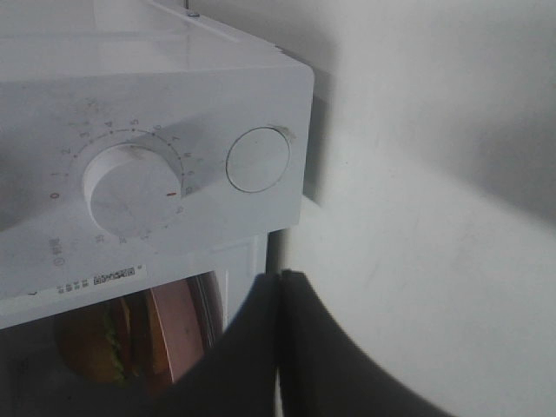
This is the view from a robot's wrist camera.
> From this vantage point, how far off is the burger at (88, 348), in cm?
The burger at (88, 348) sits about 38.7cm away.
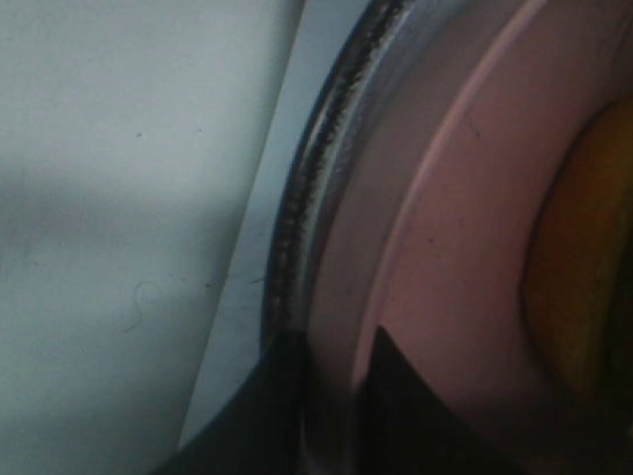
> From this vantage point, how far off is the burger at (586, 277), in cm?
The burger at (586, 277) sits about 13.5cm away.
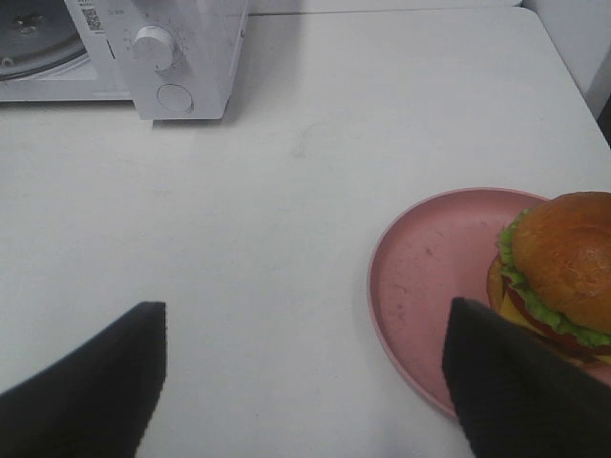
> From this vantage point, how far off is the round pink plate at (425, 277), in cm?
The round pink plate at (425, 277) sits about 38.7cm away.
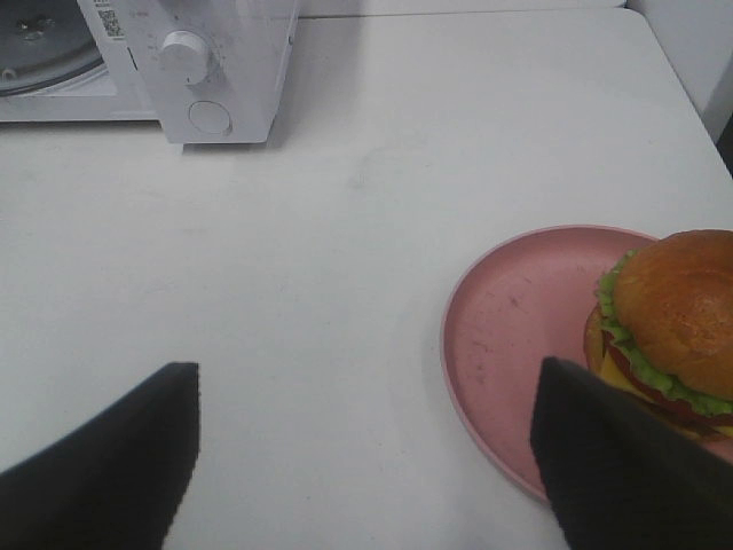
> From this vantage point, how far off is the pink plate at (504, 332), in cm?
The pink plate at (504, 332) sits about 38.7cm away.
